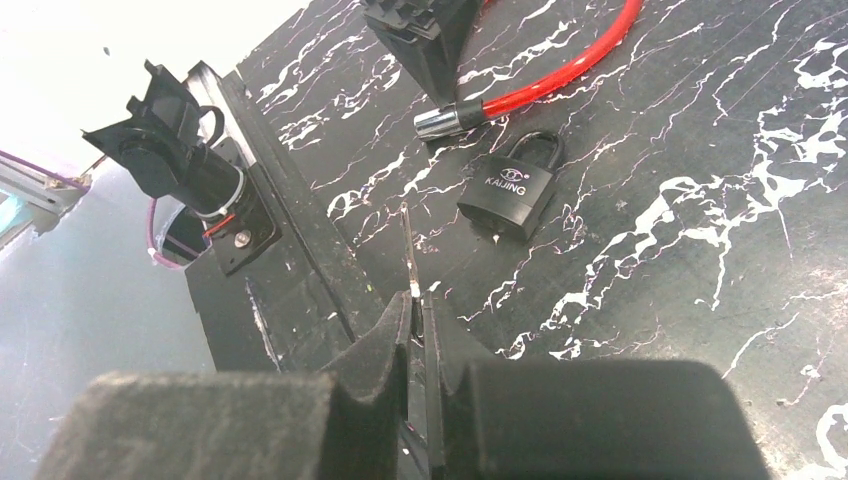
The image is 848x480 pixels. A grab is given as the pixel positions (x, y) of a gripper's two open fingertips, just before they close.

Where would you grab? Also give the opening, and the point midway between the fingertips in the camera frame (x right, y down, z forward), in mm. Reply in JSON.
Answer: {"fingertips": [[479, 159], [585, 188]], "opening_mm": 89, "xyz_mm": [78, -54, 325]}

